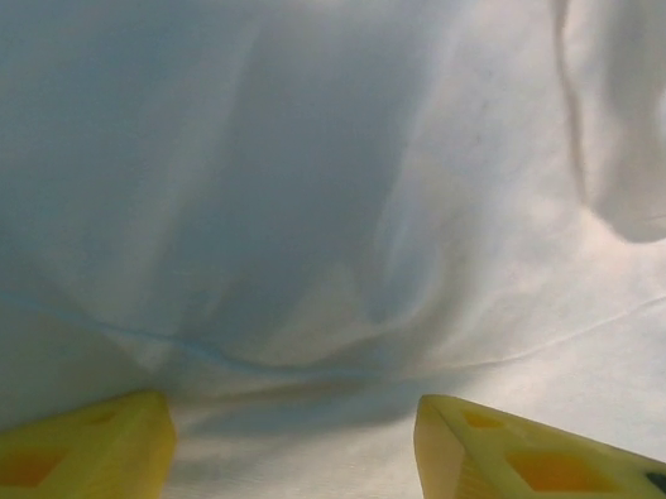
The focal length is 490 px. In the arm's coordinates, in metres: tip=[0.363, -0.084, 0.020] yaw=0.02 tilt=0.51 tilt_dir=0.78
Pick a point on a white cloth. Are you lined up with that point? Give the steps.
White cloth: at (303, 183)
Spot straight below the gripper: (271, 400)
Error right in the picture ≈ 0.007 m
Error up in the picture ≈ 0.044 m
Picture right, in the arm's axes = (cos(yaw), sin(yaw)) = (cos(0.02), sin(0.02)) = (1.000, 0.020)
Picture up, in the arm's axes = (-sin(yaw), cos(yaw)) = (-0.020, 1.000)
Move = error right × picture right + error up × picture up = 0.007 × (1.000, 0.020) + 0.044 × (-0.020, 1.000) = (0.006, 0.044) m
New position = tip + move = (0.363, -0.084) + (0.006, 0.044) = (0.369, -0.040) m
Distance to move = √(0.006² + 0.044²) = 0.044 m
Lined up (within 0.02 m)? 0.044 ≥ 0.02, so no
